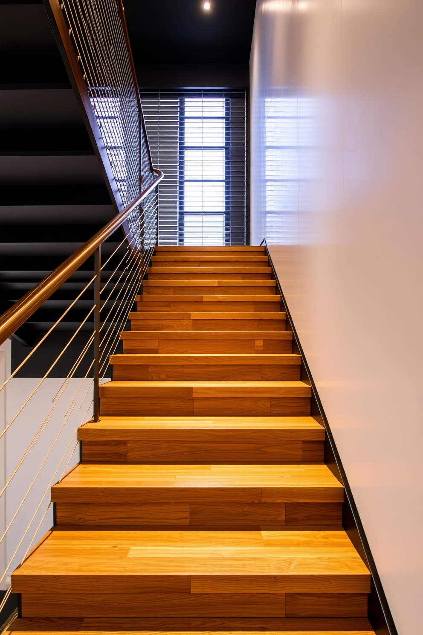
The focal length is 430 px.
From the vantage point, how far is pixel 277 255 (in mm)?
3059

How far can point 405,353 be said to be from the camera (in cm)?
100

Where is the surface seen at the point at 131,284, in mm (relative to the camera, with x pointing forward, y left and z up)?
(2795, 520, 217)

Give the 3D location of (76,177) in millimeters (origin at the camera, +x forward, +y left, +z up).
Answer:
(2428, 756, 787)

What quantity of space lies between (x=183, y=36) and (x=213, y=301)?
3.79 metres

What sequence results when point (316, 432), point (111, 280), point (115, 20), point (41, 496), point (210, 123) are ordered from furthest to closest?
point (210, 123) → point (41, 496) → point (111, 280) → point (115, 20) → point (316, 432)

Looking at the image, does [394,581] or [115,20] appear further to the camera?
[115,20]

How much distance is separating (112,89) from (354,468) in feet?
7.65

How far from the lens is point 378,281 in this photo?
1153 millimetres

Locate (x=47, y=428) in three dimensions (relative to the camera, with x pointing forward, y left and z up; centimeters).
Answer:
(406, 154, -104)

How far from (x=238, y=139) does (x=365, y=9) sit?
174 inches

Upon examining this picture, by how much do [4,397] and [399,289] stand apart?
3.75m

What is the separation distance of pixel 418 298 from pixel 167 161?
4999 millimetres

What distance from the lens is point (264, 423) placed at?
1.80 m

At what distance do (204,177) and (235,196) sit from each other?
1.51 feet

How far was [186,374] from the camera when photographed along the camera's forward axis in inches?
86.1

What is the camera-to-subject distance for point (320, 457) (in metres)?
1.71

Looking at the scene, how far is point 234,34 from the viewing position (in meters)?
4.97

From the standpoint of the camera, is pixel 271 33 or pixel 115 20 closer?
pixel 115 20

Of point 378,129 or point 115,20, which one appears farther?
point 115,20

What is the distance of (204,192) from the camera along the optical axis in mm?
5410

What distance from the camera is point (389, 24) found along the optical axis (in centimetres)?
107

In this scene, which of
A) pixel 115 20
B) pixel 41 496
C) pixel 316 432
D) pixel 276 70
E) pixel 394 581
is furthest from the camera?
pixel 41 496
